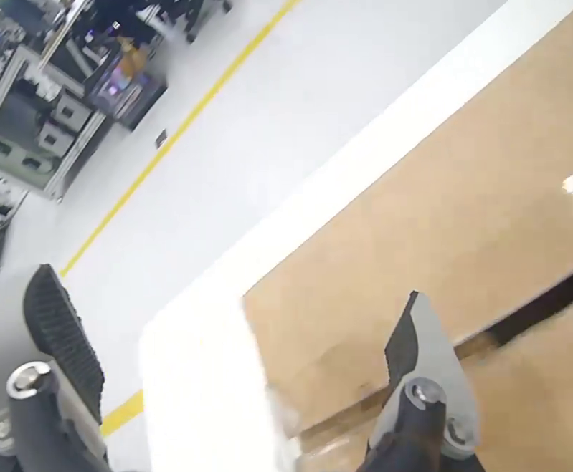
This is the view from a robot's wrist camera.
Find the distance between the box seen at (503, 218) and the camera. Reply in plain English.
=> I'd estimate 18.8 cm.
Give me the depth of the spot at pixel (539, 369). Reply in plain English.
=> The camera is 15.2 cm from the spot at pixel (539, 369).
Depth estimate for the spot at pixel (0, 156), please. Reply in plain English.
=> Roughly 267.3 cm.
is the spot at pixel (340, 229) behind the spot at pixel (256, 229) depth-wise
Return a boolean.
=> False
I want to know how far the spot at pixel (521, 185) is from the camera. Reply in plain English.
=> Around 19.1 cm.
